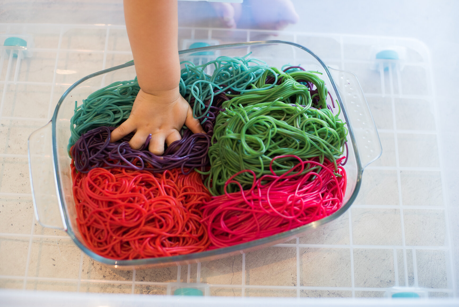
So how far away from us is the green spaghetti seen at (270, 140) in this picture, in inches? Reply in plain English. The camera is 18.7 in from the green spaghetti seen at (270, 140).
